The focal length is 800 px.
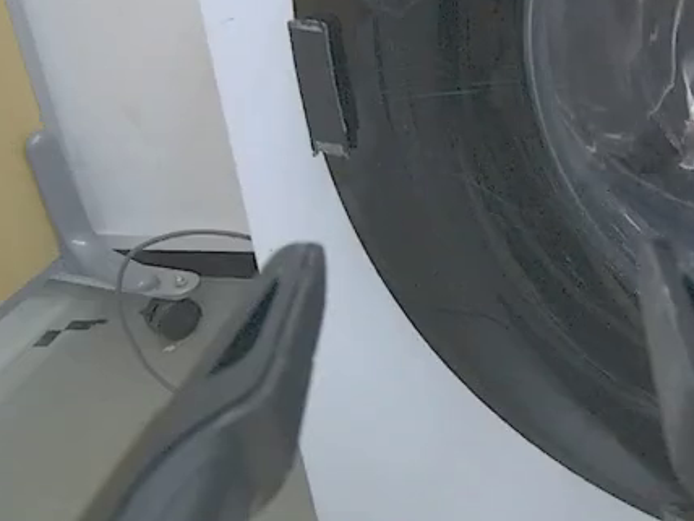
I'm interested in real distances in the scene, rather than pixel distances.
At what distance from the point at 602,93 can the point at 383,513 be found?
0.316 m

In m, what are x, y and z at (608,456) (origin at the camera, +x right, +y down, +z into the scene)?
(0.137, 0.105, 0.412)

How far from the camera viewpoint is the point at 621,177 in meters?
0.399

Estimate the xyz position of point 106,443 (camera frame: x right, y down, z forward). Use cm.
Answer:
(-25.6, 19.7, 93.3)

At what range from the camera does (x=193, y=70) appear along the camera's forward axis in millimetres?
1029

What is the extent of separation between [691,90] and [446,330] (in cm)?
17.5

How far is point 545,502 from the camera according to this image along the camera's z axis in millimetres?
500

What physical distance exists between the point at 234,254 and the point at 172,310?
11.6 centimetres

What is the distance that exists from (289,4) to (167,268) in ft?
2.646

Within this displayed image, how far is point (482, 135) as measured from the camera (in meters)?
0.369

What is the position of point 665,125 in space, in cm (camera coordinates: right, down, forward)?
(16.3, -6.9, 38.8)

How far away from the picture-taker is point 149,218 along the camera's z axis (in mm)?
1181

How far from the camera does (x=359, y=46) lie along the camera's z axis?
0.346 metres

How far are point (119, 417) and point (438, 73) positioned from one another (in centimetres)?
73.1

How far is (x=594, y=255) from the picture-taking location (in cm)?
39.3

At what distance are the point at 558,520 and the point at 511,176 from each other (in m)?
0.249

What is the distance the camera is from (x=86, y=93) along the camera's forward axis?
109.6 cm

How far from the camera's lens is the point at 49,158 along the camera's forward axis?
1.110 metres
